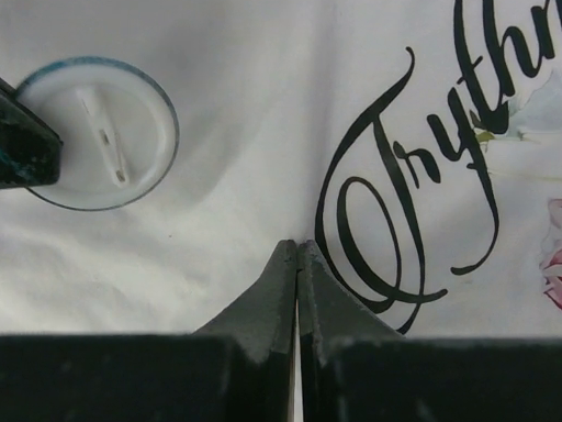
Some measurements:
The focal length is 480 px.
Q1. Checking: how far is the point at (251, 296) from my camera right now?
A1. 99 mm.

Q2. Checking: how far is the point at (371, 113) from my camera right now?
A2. 151 mm.

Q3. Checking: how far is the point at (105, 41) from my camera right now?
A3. 167 mm.

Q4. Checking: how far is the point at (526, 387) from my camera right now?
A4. 32 mm.

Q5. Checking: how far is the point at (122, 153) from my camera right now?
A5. 127 mm.

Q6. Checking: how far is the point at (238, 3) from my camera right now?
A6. 158 mm.

